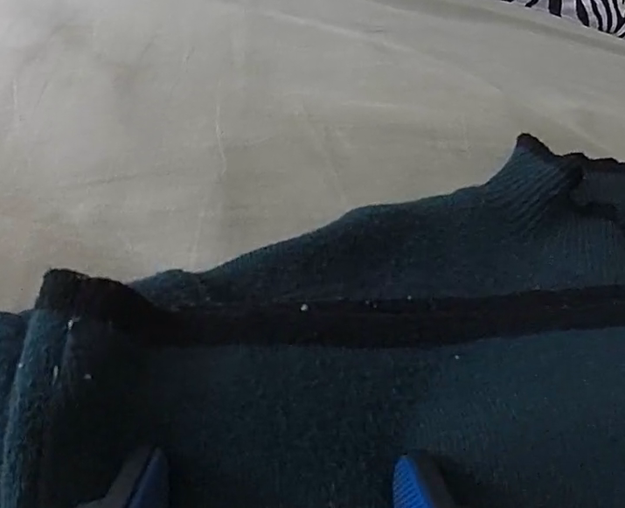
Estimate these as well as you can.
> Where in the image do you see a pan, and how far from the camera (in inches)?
I'd need a view that shows the pan, and this one doesn't.
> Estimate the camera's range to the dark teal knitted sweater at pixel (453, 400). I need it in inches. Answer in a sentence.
The distance between the camera and the dark teal knitted sweater at pixel (453, 400) comes out to 5.0 inches.
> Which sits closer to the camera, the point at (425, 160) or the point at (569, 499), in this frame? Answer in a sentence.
In the depth comparison of the point at (425, 160) and the point at (569, 499), the closer one is the point at (569, 499).
